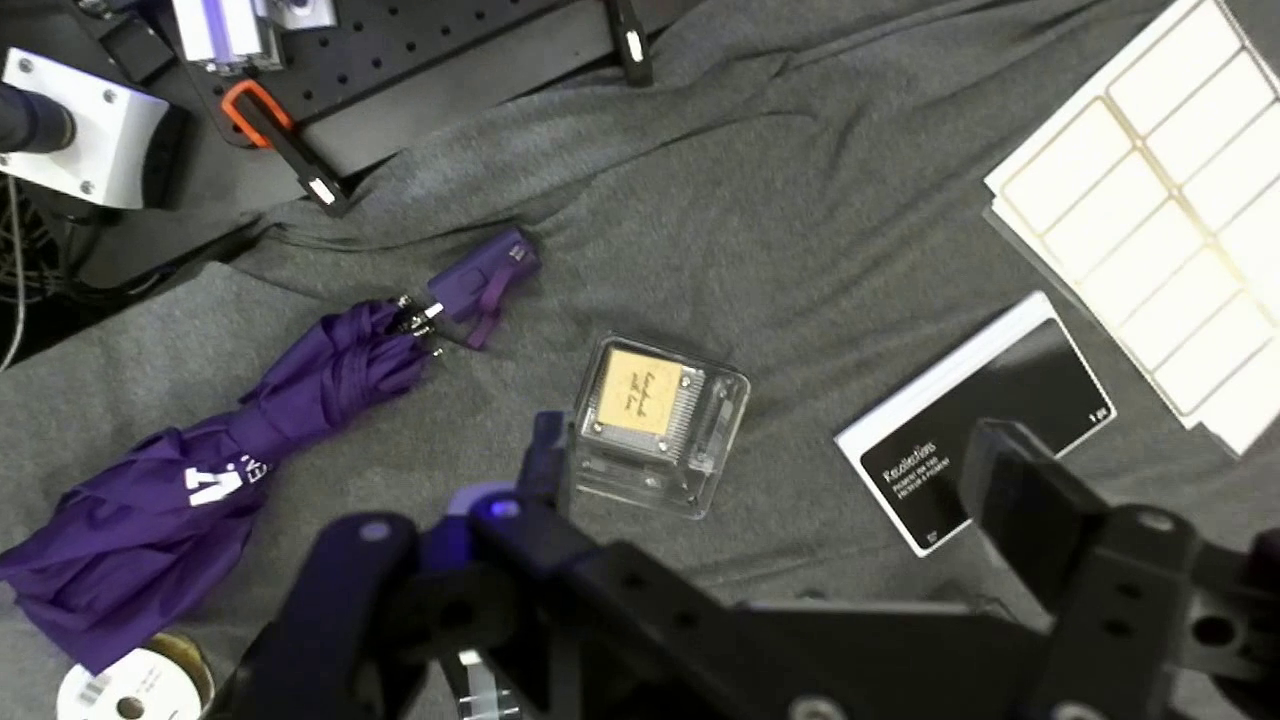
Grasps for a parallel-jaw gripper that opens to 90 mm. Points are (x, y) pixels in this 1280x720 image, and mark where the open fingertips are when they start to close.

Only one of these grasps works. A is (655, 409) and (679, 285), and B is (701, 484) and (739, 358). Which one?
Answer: B

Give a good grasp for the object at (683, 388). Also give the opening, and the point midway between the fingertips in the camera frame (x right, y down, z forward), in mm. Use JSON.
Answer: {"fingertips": [[704, 484], [731, 356]], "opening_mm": 90, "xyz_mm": [52, 39, 494]}

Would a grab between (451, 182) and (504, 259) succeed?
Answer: No

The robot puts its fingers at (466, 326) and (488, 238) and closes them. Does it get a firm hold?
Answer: No

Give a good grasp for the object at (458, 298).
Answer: [[461, 238], [514, 313]]

